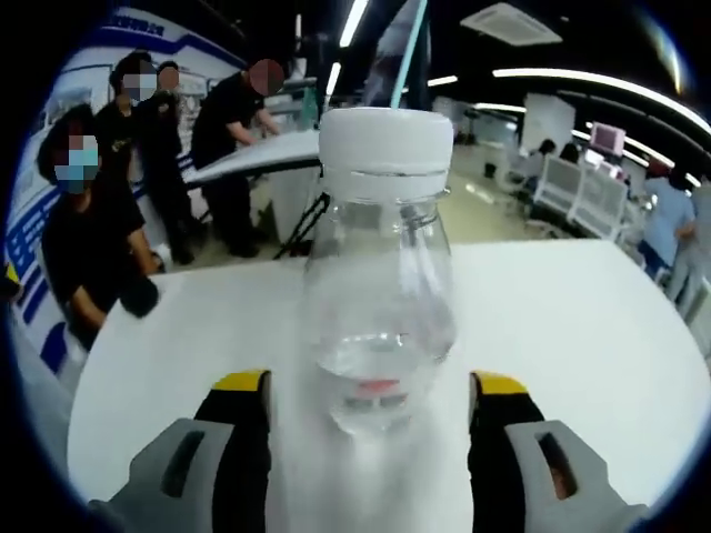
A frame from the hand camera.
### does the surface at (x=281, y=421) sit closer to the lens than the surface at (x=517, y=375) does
yep

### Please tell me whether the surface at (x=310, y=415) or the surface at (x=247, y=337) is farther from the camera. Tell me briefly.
It would be the surface at (x=247, y=337).

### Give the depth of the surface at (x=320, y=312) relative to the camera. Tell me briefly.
2.7 inches.

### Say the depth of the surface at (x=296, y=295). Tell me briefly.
Roughly 10.0 inches.

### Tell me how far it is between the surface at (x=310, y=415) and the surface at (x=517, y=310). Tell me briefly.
Just about 9.5 inches.

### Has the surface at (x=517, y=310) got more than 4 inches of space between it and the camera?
yep

